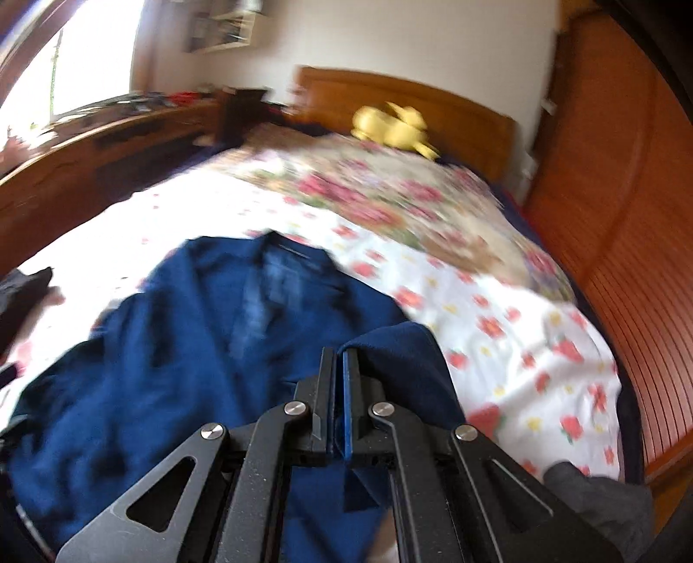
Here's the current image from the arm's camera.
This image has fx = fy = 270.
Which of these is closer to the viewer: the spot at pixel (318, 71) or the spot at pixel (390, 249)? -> The spot at pixel (390, 249).
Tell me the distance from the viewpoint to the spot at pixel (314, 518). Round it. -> 7 inches.
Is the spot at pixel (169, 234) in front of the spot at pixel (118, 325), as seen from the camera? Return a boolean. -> False
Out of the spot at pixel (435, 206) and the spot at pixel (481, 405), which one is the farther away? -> The spot at pixel (435, 206).
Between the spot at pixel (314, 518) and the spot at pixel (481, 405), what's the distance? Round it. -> 10 inches.
